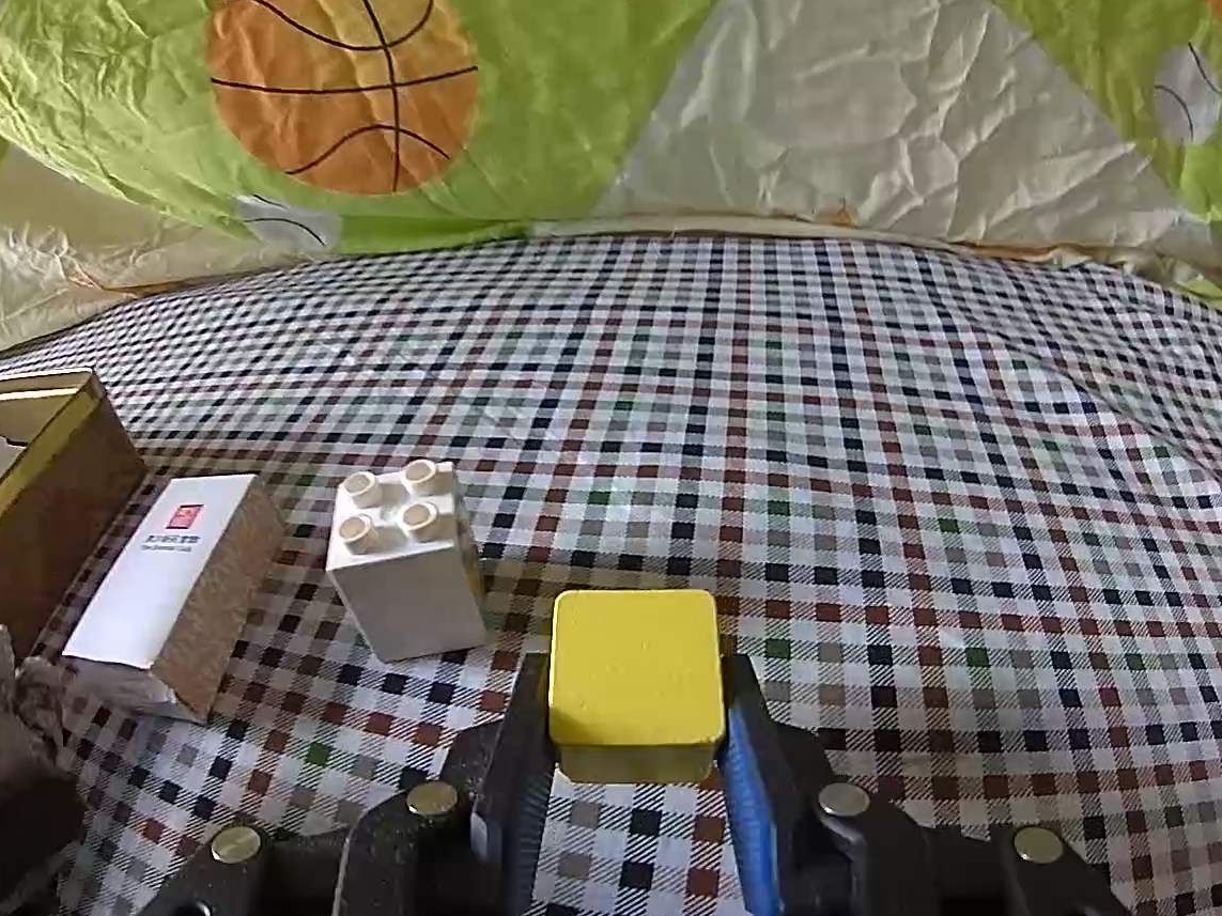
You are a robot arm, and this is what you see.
### Would you need to add to the box located at column 151, row 643's x-coordinate to reach the centre's x?
(A) no (B) yes
B

### Which side of the image, right or left, is nearer to the checked bed cover located at column 1071, row 557?
(A) left (B) right
B

